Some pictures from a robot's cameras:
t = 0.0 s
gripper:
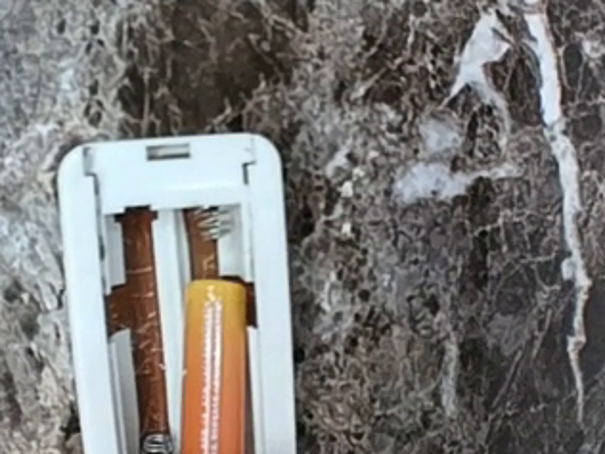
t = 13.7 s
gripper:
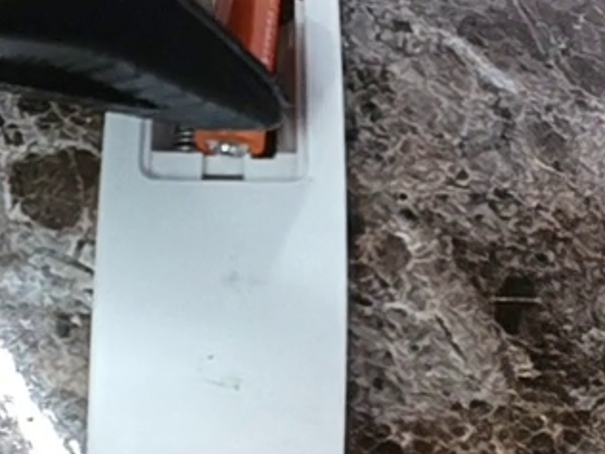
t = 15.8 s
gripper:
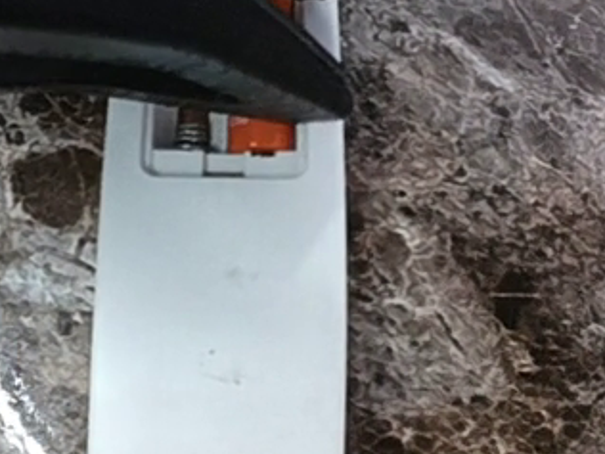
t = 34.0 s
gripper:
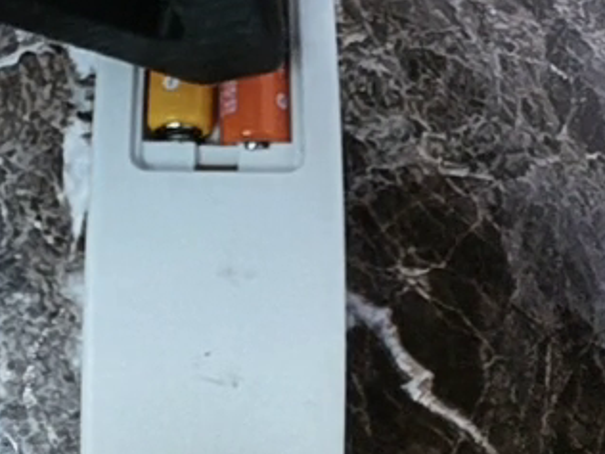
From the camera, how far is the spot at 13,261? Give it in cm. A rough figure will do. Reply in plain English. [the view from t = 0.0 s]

The spot at 13,261 sits 11 centimeters from the camera.

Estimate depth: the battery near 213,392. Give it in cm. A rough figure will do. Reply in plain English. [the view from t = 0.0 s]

The camera's distance to the battery near 213,392 comes out to 10 centimeters.

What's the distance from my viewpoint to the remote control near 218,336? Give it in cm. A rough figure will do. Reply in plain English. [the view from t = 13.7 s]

From where the picture was taken, the remote control near 218,336 is about 9 centimeters away.

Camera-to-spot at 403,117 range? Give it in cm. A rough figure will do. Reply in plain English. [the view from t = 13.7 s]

In camera coordinates, the spot at 403,117 has a depth of 12 centimeters.

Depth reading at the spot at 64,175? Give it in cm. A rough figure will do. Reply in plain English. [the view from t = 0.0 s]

The camera depth at the spot at 64,175 is 10 centimeters.

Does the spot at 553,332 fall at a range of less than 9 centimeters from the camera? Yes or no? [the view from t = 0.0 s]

no

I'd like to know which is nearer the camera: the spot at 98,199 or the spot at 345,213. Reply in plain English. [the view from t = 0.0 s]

For the spot at 98,199 versus the spot at 345,213, closer to the camera is the spot at 98,199.

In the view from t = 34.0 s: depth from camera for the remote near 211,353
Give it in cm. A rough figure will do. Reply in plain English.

The remote near 211,353 is at a depth of 8 centimeters.

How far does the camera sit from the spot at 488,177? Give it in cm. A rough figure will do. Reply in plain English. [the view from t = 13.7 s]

Seen from the camera, the spot at 488,177 lies at a depth of 11 centimeters.

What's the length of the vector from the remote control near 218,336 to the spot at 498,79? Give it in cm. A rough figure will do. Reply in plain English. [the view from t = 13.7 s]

The distance separating the remote control near 218,336 and the spot at 498,79 is roughly 7 centimeters.

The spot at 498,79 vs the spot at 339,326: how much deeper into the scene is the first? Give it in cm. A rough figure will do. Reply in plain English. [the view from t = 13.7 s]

Compared with the spot at 339,326, the spot at 498,79 is farther from the lens by 3 centimeters.

